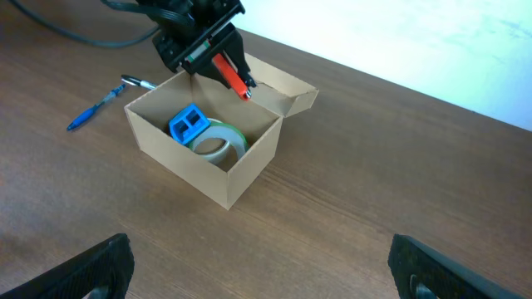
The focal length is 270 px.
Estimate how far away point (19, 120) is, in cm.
47.9
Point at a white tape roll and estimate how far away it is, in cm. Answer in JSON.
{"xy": [222, 131], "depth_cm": 42.2}
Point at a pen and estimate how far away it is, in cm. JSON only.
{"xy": [86, 115], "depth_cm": 49.1}
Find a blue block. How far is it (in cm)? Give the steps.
Location: (189, 123)
Edge pixels: (173, 137), (202, 112)
Size in pixels = sqrt((202 - 173)^2 + (137 - 112)^2) = 38 px
Real size: about 5.6 cm
Distance = focal length * real size / size in pixels = 270 * 5.6 / 38 = 39.8 cm
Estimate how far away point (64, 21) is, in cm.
69.4
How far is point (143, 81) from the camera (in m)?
0.56
